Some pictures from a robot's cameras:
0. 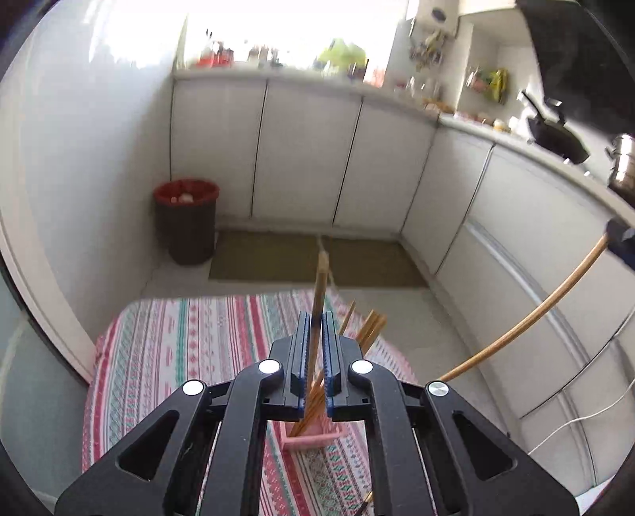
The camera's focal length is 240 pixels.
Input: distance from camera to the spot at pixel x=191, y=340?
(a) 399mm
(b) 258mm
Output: (a) 399mm
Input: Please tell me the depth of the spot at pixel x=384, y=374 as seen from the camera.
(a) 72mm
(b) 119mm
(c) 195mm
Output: (a) 72mm
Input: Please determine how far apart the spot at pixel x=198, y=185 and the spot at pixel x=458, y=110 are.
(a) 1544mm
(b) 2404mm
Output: (a) 1544mm
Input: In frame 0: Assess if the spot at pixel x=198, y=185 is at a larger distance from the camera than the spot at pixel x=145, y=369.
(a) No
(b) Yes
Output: (b) Yes
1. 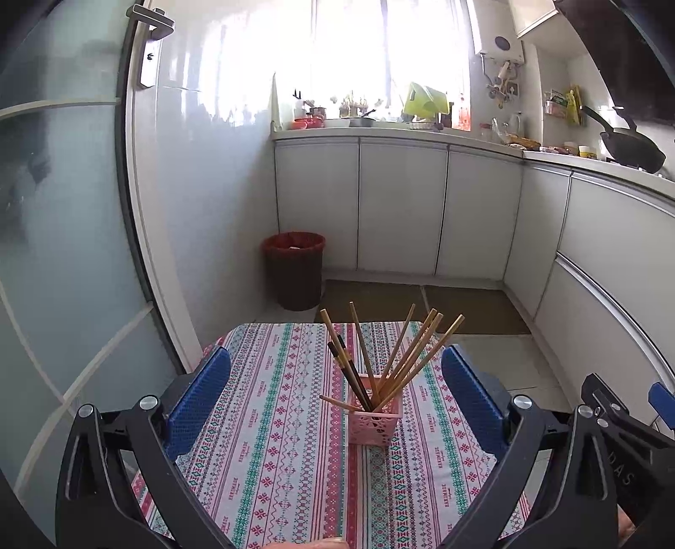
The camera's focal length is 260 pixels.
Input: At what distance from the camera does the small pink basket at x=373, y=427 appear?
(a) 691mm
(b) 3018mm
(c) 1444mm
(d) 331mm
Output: (d) 331mm
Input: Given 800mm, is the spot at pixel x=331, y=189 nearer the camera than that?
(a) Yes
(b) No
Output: (b) No
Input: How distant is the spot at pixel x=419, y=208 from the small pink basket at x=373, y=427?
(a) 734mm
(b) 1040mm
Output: (b) 1040mm
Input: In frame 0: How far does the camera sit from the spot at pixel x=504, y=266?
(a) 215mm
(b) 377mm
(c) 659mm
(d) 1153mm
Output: (c) 659mm
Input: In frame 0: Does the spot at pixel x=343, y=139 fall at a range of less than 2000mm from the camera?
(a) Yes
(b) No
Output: (a) Yes
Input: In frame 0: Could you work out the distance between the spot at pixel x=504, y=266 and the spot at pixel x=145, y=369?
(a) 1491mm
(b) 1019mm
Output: (b) 1019mm
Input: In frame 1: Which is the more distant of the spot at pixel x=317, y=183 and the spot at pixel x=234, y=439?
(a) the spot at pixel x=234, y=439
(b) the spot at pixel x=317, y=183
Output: (b) the spot at pixel x=317, y=183
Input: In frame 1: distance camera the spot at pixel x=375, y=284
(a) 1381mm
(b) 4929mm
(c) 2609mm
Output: (a) 1381mm
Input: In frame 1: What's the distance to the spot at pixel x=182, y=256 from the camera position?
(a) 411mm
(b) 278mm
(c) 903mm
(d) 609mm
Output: (d) 609mm
